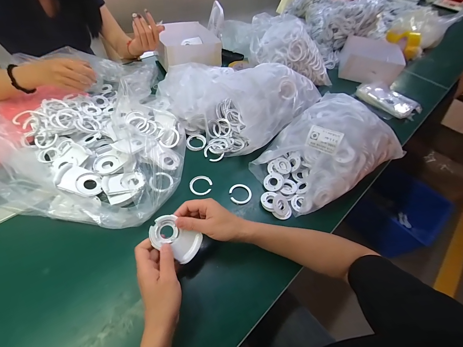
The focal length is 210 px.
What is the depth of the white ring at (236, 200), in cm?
48.3
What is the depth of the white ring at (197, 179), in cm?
49.0
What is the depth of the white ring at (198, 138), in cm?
57.7
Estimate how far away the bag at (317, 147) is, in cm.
50.4
